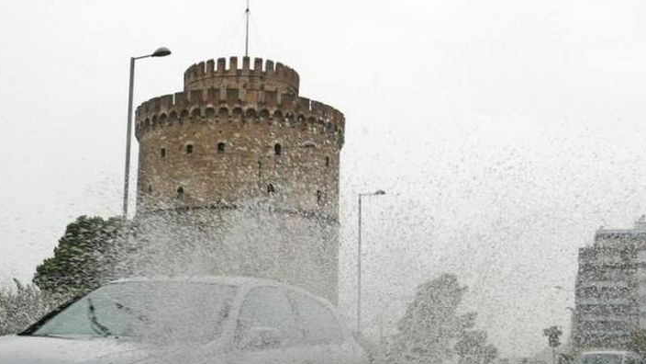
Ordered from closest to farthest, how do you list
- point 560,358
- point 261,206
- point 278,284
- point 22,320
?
point 278,284, point 22,320, point 560,358, point 261,206

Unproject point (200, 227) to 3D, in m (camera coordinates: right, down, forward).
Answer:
(-6.39, 2.36, 48.30)

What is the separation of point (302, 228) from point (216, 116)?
37.1 meters

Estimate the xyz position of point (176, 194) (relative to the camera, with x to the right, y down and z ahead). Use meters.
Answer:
(-8.03, 0.67, 50.85)

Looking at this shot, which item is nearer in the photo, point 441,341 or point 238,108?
point 441,341

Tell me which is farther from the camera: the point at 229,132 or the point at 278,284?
the point at 229,132

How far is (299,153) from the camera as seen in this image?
179ft

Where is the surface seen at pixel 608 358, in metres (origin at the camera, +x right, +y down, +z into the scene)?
(6.76, 4.17, 22.39)

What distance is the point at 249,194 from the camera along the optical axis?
51.3 meters

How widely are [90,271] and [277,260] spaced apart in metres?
12.7

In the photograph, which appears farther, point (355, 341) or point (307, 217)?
point (307, 217)

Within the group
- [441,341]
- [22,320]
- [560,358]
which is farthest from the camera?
[560,358]

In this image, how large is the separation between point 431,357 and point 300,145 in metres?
44.7

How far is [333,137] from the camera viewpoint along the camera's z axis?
174ft

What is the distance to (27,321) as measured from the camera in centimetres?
1802

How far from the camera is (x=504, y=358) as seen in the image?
12.5 metres

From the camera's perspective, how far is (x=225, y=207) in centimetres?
4955

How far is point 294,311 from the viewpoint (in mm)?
6658

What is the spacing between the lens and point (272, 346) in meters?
5.83

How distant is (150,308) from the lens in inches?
233

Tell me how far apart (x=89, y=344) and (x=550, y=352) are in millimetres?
77240

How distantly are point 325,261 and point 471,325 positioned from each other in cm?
294

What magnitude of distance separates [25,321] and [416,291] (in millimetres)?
11371
